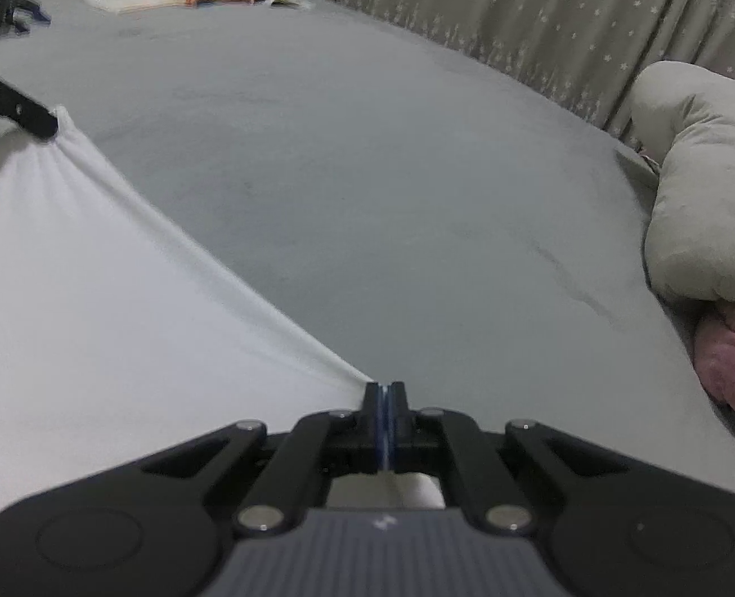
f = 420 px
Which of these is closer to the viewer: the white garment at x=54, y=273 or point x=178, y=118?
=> white garment at x=54, y=273
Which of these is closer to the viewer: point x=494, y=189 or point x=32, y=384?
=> point x=32, y=384
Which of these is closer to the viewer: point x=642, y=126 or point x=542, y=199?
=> point x=542, y=199
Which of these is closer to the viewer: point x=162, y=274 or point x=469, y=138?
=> point x=162, y=274
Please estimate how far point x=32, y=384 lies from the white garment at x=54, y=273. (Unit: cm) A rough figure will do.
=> 6
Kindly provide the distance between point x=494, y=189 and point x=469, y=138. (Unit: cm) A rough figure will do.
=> 13
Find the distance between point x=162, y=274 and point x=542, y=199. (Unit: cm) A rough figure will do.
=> 38
